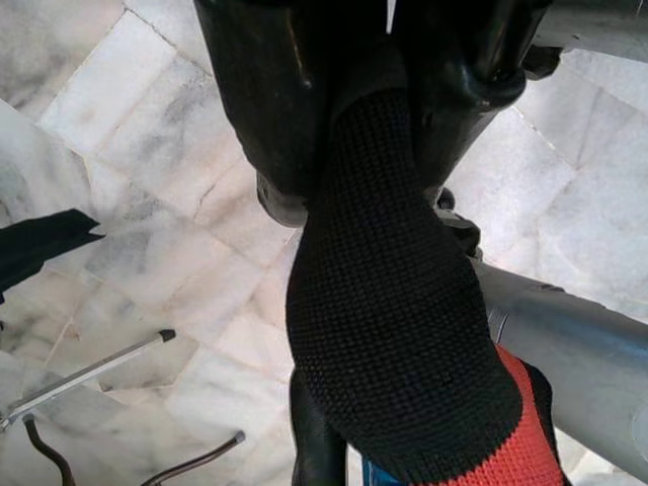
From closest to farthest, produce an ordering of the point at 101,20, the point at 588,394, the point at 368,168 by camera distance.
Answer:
the point at 368,168 < the point at 588,394 < the point at 101,20

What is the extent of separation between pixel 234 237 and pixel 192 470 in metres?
0.532

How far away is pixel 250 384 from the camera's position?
853 millimetres

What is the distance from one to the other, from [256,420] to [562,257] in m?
0.703

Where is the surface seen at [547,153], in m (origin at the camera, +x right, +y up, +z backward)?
(0.475, 0.176, -0.883)

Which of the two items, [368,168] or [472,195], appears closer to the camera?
[368,168]

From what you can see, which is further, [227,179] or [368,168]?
[227,179]

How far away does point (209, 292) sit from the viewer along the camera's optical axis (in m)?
0.800

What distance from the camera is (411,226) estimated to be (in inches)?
2.19

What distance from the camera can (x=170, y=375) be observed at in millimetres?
837

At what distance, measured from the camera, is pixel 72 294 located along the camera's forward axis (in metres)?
0.790

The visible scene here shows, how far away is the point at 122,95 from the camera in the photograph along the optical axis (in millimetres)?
698

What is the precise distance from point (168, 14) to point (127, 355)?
0.635m

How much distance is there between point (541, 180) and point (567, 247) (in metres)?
0.160

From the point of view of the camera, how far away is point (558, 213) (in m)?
0.827

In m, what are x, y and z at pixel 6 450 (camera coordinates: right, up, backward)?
(-0.657, -0.442, -0.844)

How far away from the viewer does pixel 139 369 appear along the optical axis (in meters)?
0.831

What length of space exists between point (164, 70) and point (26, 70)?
223 mm

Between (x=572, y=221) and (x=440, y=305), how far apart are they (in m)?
0.902

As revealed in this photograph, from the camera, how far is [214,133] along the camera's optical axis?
0.725 meters

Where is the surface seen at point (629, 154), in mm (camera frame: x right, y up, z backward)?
(658, 176, -893)

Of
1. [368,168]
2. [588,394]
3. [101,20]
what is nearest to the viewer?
[368,168]

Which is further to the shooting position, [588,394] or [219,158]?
[219,158]
